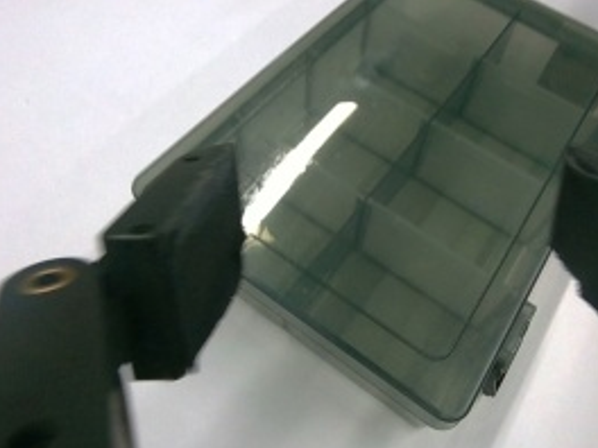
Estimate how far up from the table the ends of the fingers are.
0.10 m
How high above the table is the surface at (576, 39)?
0.04 m
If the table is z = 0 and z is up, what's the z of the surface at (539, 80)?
0.04 m
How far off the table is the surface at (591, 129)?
0.04 m
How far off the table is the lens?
0.19 m
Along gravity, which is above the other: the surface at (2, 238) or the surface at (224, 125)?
The surface at (224, 125)
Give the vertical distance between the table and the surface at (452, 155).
0.03 m
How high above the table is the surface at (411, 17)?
0.04 m
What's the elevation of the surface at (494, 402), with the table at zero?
0.00 m
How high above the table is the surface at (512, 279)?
0.04 m
